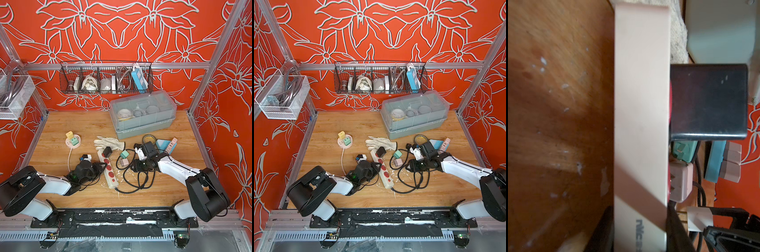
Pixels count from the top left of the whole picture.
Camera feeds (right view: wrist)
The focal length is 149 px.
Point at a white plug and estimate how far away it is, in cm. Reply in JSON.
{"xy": [697, 219], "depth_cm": 22.1}
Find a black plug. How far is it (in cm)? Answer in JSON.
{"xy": [708, 101], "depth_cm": 9.6}
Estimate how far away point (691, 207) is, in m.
0.233
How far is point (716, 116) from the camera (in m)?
0.096
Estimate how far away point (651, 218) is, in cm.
7.8
